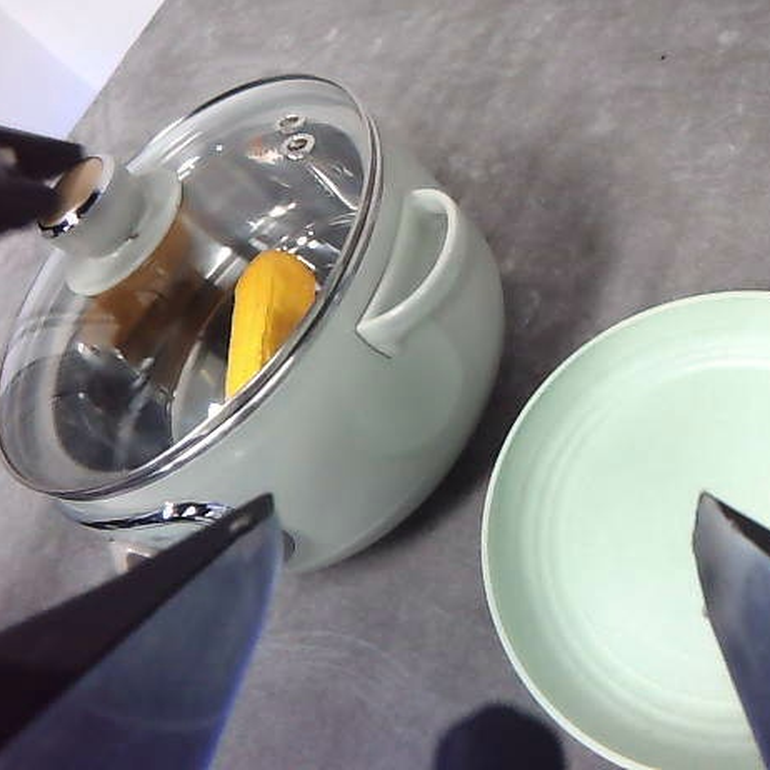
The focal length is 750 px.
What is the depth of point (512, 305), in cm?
44.0
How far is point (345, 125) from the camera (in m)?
0.369
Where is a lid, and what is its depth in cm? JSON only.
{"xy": [194, 269], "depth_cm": 44.6}
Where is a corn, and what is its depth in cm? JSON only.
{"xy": [267, 317], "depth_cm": 40.4}
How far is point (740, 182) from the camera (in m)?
0.401
